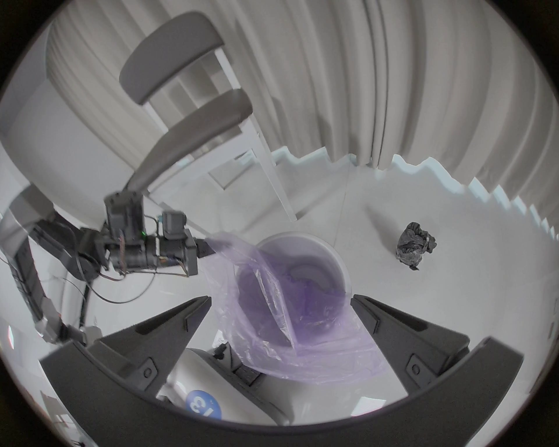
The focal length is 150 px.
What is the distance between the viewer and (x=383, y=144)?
45.0cm

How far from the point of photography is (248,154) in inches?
37.36

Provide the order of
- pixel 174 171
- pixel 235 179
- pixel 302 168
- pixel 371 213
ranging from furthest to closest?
1. pixel 235 179
2. pixel 302 168
3. pixel 371 213
4. pixel 174 171

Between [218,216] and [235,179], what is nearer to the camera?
[218,216]

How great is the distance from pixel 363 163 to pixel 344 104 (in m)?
0.258

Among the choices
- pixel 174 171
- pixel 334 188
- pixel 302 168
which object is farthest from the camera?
pixel 302 168

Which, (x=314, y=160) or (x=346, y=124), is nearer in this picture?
(x=346, y=124)

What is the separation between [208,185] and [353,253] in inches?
36.41

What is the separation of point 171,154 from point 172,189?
11.0 centimetres

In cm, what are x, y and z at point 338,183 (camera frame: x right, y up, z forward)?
(25.6, 17.8, 61.9)

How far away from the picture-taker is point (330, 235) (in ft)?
1.729

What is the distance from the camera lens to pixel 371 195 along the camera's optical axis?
54.1cm

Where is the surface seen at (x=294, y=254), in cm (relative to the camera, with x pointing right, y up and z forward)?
(3.9, -8.0, 39.0)

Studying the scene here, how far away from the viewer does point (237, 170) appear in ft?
2.956

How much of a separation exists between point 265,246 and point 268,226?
1.000ft

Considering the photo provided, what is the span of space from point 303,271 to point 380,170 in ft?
1.818

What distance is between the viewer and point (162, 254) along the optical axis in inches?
8.53

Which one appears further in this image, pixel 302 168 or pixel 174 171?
pixel 302 168

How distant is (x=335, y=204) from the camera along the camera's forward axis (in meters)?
0.576

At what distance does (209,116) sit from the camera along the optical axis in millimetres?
272

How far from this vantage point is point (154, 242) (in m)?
0.216

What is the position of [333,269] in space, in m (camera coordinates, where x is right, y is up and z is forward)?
(0.114, -0.095, 0.301)

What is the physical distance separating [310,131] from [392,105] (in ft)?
1.237
